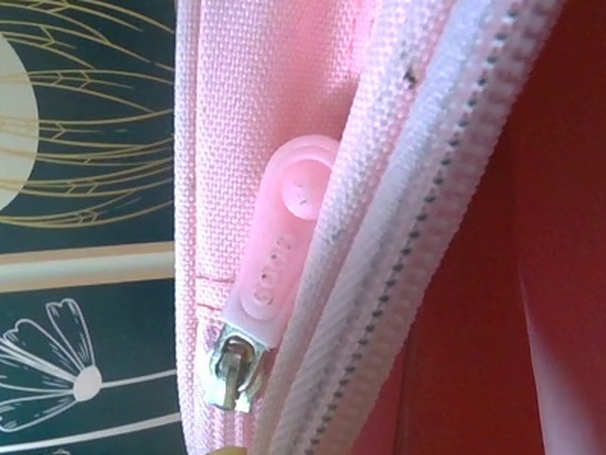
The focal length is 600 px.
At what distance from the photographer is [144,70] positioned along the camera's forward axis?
68.6 cm

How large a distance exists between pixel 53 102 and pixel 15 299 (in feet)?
0.736

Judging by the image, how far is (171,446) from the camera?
686mm

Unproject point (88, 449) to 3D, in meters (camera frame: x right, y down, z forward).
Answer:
(-0.247, 0.256, 0.660)

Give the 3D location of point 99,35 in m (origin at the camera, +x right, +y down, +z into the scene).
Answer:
(-0.231, -0.217, 0.674)

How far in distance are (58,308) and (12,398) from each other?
111 millimetres

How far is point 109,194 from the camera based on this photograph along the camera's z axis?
673 millimetres

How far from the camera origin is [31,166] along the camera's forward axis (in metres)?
0.652

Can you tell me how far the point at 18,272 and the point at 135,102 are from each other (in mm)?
232

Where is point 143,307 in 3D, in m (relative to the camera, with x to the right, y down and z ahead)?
(-0.186, 0.092, 0.679)

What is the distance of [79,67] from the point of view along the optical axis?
0.668m

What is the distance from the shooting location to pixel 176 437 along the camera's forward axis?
2.254ft

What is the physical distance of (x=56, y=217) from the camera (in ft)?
2.157

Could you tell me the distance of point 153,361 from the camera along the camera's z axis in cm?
68.1

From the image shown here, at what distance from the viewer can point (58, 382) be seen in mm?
653
